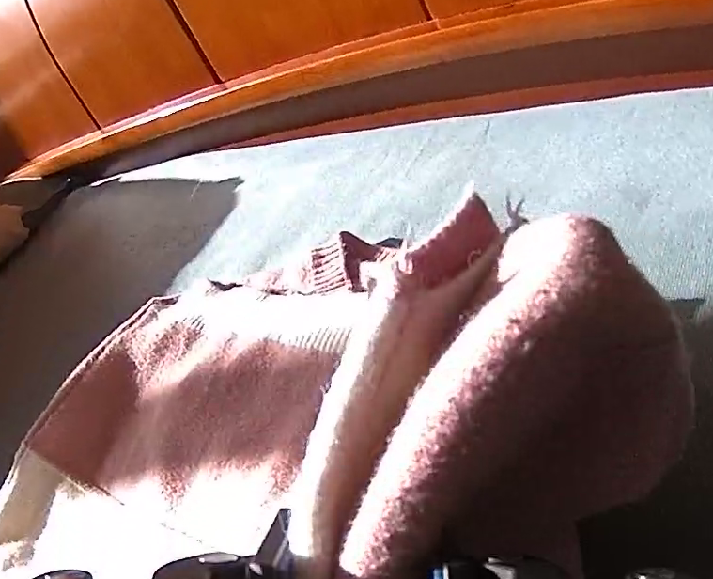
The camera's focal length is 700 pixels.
[request] What's the spatial distance between point (513, 59) and point (582, 206)? Report lengths in inches. Tell me briefly.
[reply] It's about 7.1 inches.
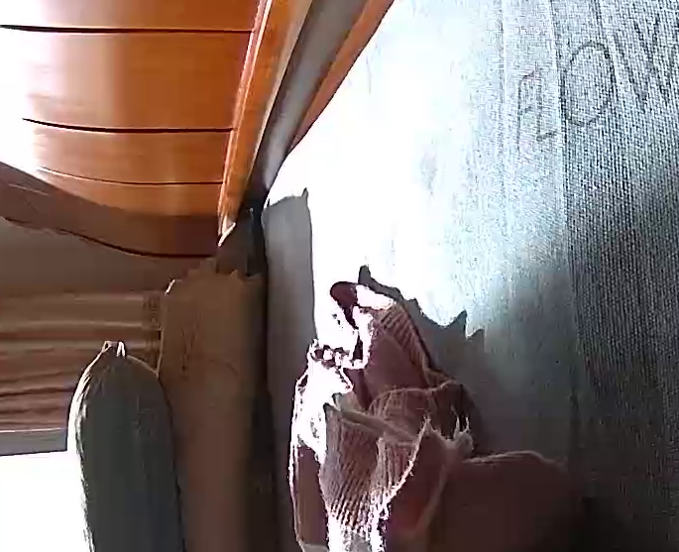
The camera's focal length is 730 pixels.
[request] What's the spatial distance between point (146, 226) and point (120, 543)? Report lengths in inches. Tell me briefly.
[reply] It's about 22.9 inches.
